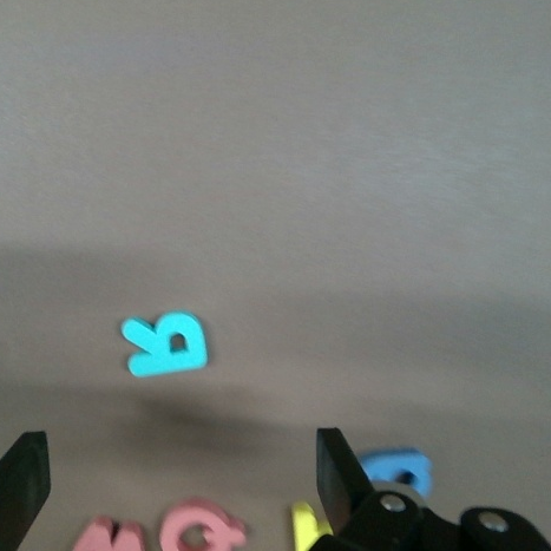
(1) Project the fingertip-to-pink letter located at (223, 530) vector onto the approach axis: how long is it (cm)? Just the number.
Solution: 3.8
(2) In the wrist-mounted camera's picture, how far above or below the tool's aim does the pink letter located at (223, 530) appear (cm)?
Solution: 6.6 down
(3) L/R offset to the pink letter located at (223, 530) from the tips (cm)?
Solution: 1.6 right
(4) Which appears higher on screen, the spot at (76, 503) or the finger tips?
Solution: the finger tips
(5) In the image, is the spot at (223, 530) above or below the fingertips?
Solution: below
